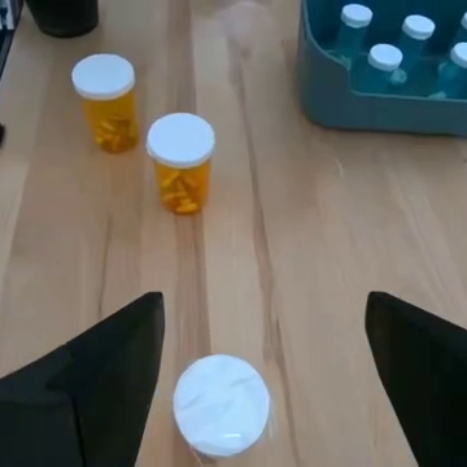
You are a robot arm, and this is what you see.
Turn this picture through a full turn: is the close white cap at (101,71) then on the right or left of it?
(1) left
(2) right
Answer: (1) left
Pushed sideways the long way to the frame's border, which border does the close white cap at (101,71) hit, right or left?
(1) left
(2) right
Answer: (2) right
